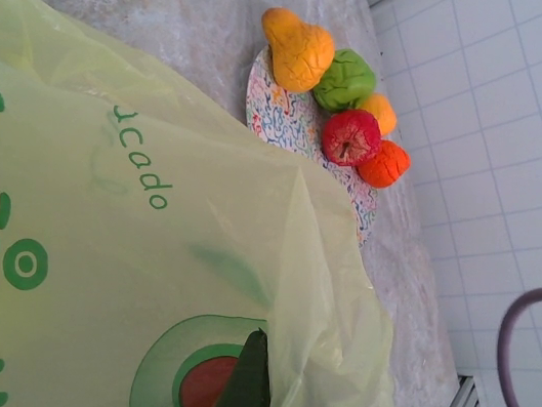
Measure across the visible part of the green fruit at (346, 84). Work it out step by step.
True span: about 6.7 cm
Opposite edges: (330, 112), (362, 58)
Span in pixels = sqrt((362 - 330)^2 + (112 - 58)^2) = 63 px
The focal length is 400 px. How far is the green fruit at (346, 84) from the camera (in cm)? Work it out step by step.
Distance from the camera = focal length * true span / span in pixels = 400 * 6.7 / 63 = 42.5 cm
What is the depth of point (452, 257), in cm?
71.6
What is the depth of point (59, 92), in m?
0.214
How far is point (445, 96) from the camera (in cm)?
69.6
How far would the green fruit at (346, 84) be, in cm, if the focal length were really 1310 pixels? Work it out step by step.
Distance from the camera = focal length * true span / span in pixels = 1310 * 6.7 / 63 = 139.3 cm
